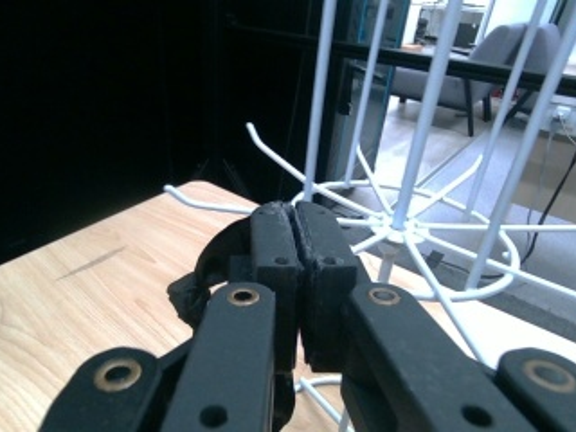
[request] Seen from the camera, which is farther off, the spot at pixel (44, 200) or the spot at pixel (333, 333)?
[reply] spot at pixel (44, 200)
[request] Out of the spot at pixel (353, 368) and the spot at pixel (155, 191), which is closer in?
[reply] spot at pixel (353, 368)
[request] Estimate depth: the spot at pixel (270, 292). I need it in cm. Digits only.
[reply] 7.2
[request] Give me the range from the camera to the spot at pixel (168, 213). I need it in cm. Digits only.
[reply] 55.1
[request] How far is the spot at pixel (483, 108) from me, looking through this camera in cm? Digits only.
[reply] 341.1
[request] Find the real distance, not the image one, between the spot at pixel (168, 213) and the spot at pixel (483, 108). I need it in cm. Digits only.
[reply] 350.0
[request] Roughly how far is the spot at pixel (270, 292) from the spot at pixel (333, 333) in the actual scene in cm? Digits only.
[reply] 1.9
